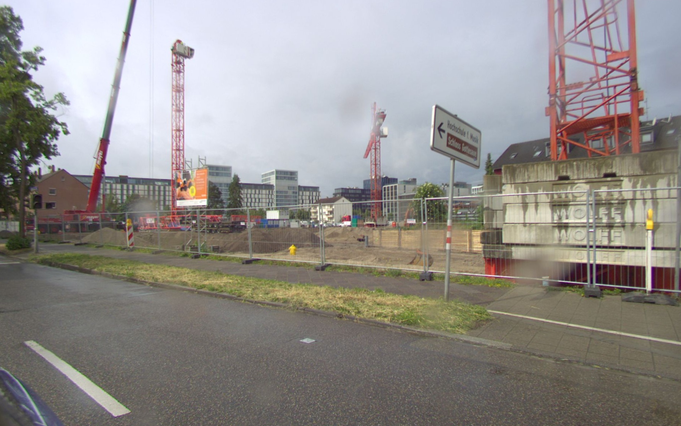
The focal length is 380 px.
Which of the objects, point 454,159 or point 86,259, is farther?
point 86,259

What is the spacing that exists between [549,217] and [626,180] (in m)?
1.71

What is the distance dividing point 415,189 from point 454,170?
42.9 metres

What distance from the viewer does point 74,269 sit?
13573 millimetres

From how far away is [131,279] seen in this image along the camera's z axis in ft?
35.6

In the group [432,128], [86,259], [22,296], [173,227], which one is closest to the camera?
[432,128]

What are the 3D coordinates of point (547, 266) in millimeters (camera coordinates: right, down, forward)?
(5867, 1468, 10929)

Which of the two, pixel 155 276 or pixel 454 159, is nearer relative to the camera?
pixel 454 159

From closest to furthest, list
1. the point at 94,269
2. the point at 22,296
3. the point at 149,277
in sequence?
1. the point at 22,296
2. the point at 149,277
3. the point at 94,269

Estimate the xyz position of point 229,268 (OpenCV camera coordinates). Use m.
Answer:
(-3.57, 1.74, 12.10)

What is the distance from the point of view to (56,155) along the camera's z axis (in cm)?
2787

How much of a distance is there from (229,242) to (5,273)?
132ft

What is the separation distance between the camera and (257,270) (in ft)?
38.1

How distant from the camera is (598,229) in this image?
7.36 metres

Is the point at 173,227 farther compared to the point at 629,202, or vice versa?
the point at 173,227

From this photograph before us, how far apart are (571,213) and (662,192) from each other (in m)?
1.71

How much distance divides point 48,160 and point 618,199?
110 ft

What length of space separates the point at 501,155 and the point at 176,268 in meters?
59.5

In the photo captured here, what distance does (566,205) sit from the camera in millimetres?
9434

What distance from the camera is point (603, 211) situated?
354 inches

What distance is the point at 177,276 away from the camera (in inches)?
421

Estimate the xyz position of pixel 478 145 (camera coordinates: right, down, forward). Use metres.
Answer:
(2.54, -1.21, 7.05)

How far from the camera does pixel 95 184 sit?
69.0 m
